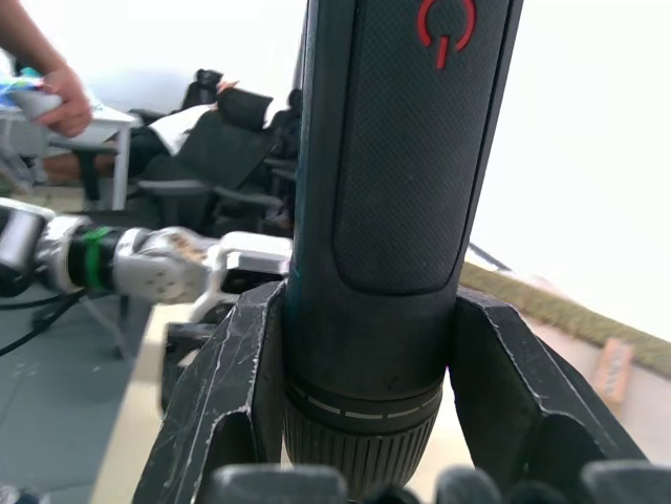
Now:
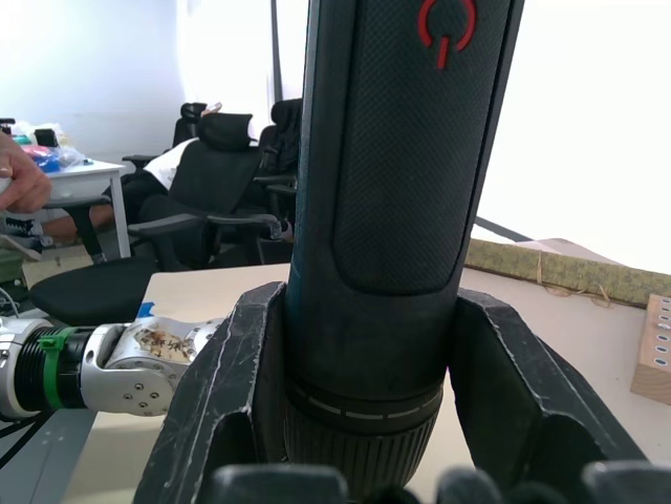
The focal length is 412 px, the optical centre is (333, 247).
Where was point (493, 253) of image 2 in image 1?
[482, 276]
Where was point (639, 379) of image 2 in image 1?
hidden
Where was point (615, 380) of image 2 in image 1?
hidden
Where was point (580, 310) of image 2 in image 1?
[548, 339]
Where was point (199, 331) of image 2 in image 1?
hidden
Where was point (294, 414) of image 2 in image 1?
on the gripper
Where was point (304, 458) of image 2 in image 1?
on the gripper
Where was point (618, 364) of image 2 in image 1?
hidden
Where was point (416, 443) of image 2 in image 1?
on the gripper
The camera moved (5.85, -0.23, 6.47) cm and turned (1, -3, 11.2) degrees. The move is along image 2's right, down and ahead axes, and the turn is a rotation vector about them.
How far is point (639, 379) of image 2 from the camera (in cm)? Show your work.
Same point in image 1: hidden, so can't triangulate
Depth by eye: about 42.0 cm
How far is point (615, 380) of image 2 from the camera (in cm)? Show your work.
Same point in image 1: hidden, so can't triangulate
Depth by eye: about 43.4 cm
